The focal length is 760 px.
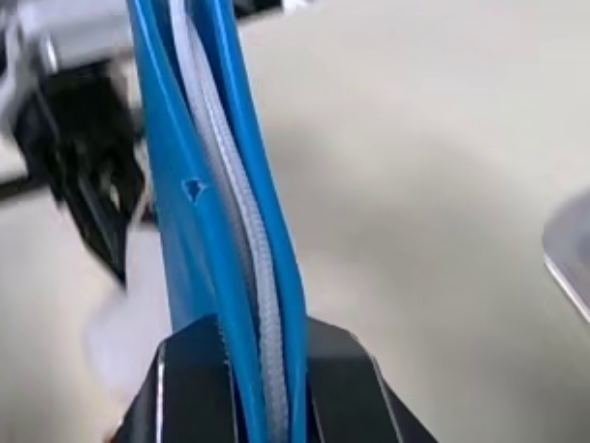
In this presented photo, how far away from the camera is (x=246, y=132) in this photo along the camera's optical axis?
0.093m

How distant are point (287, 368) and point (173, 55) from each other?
0.055 m

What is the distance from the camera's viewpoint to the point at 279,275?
0.253ft

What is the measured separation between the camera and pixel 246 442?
0.066 m

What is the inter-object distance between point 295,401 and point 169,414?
1.1 cm

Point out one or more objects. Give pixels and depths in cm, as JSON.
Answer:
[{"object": "pack", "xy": [202, 159], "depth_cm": 9.3}]

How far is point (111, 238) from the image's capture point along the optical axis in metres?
0.313

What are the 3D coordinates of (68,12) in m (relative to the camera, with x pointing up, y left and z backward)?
(0.080, 0.086, -0.287)

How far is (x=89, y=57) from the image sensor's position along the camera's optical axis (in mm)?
285

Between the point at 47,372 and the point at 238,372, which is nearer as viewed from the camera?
the point at 238,372

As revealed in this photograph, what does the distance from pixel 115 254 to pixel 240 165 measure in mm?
236

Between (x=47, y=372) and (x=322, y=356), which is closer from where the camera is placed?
(x=322, y=356)

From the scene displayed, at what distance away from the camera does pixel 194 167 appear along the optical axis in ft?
0.302

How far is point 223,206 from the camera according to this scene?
0.086 m

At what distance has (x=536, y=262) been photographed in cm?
31.4

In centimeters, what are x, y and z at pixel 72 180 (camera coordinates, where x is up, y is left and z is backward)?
(1.7, 9.2, -30.7)

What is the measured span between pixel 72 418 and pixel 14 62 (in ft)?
0.483
